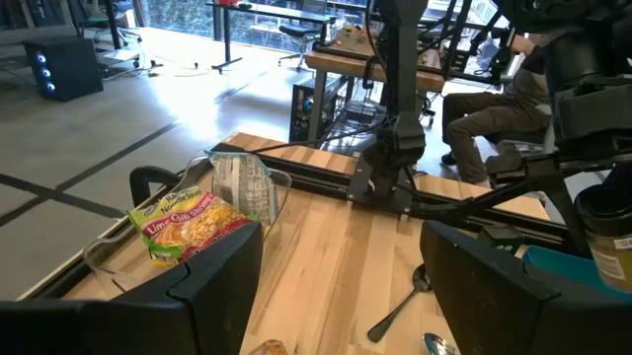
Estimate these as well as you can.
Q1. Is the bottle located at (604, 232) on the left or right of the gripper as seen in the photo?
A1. Compared with the jaws, the bottle located at (604, 232) is off to the right.

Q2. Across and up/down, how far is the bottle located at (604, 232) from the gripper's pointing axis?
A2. The in-plane displacement from the gripper axis to the bottle located at (604, 232) amounts to 24cm right and 8cm down.

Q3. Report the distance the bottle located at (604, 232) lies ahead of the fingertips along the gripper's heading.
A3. In the pointing direction, the distance still to close between the jaws and the bottle located at (604, 232) is 14cm.

